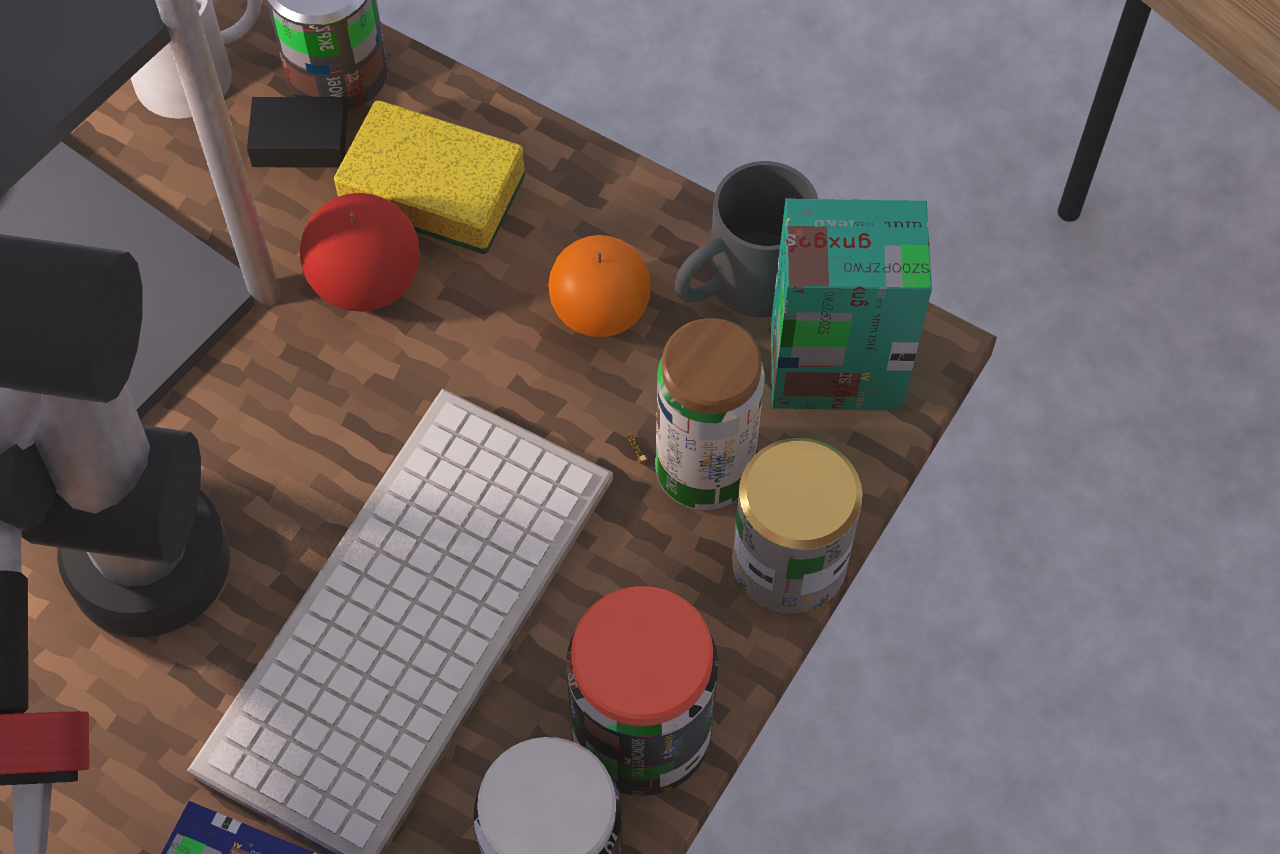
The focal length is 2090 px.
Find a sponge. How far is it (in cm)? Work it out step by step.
Location: (434, 174)
Edge pixels: (349, 149), (511, 202)
Size in pixels = √((511 - 349)² + (202 - 149)²) = 170 px
Actual size ≈ 11.8 cm
Depth = focal length · actual size / size in pixels = 2090 · 11.8 / 170 = 145.1 cm
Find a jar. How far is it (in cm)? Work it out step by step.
Location: (707, 412)
Edge pixels: (657, 412), (759, 415)
Size in pixels = √((759 - 657)² + (415 - 412)²) = 102 px
Actual size ≈ 6.2 cm
Depth = focal length · actual size / size in pixels = 2090 · 6.2 / 102 = 127.0 cm
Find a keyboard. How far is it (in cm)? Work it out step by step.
Location: (402, 629)
Edge pixels: (278, 823), (521, 427)
Size in pixels = √((521 - 278)² + (823 - 427)²) = 465 px
Actual size ≈ 30.1 cm
Depth = focal length · actual size / size in pixels = 2090 · 30.1 / 465 = 135.3 cm
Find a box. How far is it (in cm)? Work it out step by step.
Location: (849, 303)
Edge pixels: (773, 303), (927, 305)
Size in pixels = √((927 - 773)² + (305 - 303)²) = 154 px
Actual size ≈ 10.0 cm
Depth = focal length · actual size / size in pixels = 2090 · 10.0 / 154 = 135.7 cm
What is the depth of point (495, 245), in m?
1.461
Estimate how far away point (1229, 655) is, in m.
2.312
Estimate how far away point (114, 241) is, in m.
1.445
